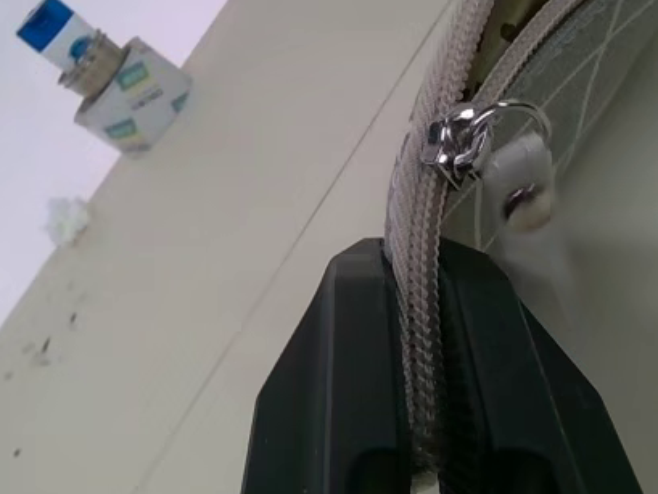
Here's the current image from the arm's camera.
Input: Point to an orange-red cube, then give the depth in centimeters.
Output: This image doesn't seem to have an orange-red cube in it.
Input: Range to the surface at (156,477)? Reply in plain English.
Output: The surface at (156,477) appears at a camera distance of 29.5 cm.
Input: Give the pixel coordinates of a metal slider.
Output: (449,144)
